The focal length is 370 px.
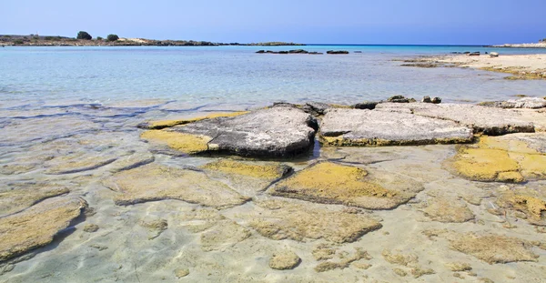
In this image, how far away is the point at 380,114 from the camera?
19.7ft

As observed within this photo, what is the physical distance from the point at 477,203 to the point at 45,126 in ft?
19.8

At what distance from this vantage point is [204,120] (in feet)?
19.0

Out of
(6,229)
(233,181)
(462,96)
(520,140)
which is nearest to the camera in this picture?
(6,229)

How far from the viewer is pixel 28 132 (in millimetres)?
5395

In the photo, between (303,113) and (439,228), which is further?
(303,113)

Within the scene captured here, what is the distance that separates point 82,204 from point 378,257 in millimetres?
2329

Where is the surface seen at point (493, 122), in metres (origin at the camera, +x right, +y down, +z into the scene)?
(3.26, -0.28, 5.42)

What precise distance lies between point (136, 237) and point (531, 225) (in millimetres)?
2838

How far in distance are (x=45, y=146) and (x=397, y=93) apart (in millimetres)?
8855

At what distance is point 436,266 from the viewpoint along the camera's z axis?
219 centimetres

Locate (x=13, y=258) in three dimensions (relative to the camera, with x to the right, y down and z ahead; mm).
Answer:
(-1599, 722, 2260)

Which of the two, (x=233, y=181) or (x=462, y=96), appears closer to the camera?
(x=233, y=181)

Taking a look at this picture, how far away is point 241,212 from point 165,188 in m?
0.85

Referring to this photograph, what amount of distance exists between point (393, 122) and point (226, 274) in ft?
13.4

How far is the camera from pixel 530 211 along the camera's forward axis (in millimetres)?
2885

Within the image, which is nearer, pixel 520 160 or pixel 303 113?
pixel 520 160

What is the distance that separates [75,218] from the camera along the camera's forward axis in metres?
2.77

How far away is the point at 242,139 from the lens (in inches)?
177

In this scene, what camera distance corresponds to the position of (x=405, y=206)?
2.99 m

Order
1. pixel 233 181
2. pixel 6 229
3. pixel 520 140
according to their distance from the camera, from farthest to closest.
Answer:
pixel 520 140
pixel 233 181
pixel 6 229

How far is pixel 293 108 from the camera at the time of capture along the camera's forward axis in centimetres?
654

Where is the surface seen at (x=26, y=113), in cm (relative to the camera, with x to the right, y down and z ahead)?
(-464, -53, 692)
